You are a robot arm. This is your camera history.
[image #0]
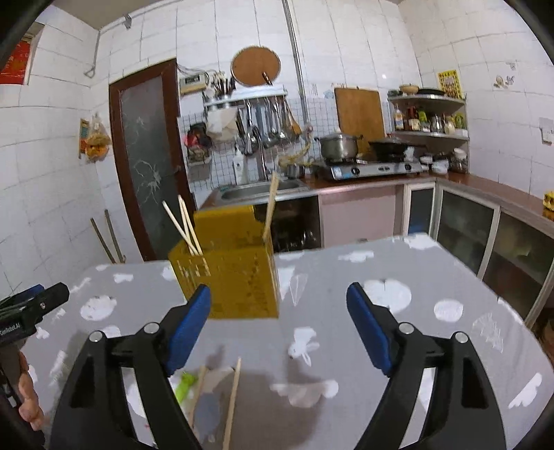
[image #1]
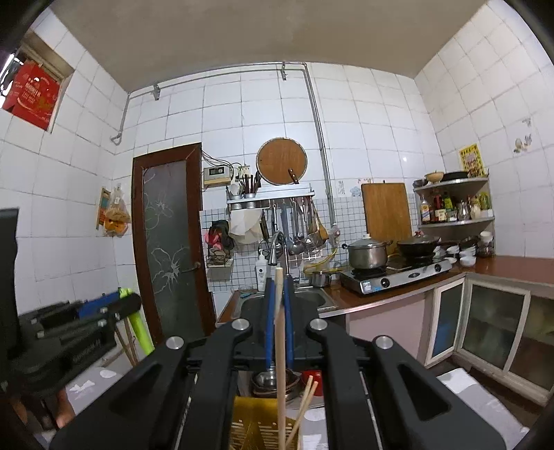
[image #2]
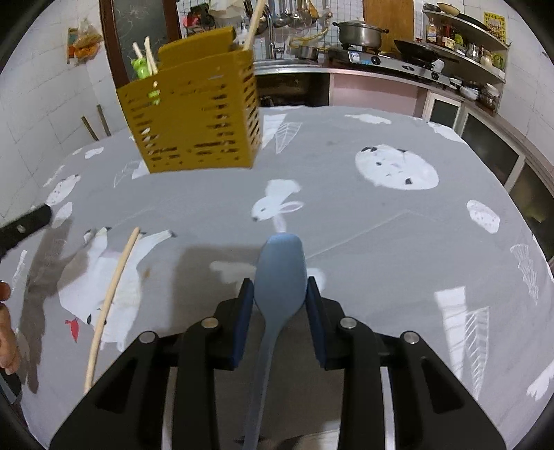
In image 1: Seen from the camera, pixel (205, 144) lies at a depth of 148.4 centimeters.
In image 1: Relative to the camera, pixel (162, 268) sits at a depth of 145.9 centimeters.
